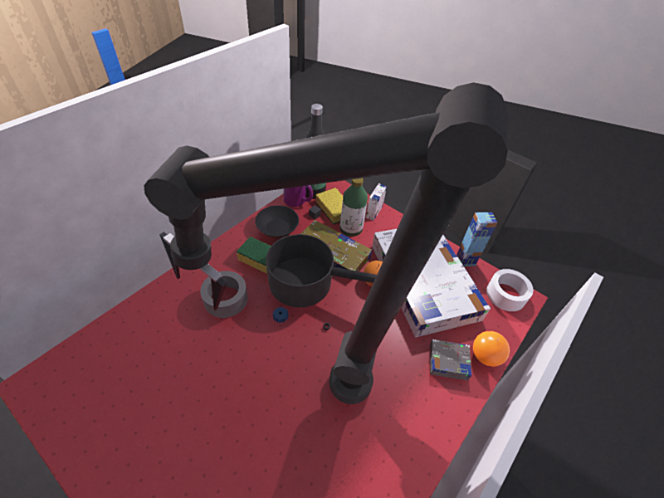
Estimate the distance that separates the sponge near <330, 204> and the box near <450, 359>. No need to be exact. 570 mm
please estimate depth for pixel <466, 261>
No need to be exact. 1138 mm
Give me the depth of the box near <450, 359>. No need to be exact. 928 mm
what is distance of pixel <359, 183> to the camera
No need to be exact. 1082 mm
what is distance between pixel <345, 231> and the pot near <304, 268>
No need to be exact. 179 mm
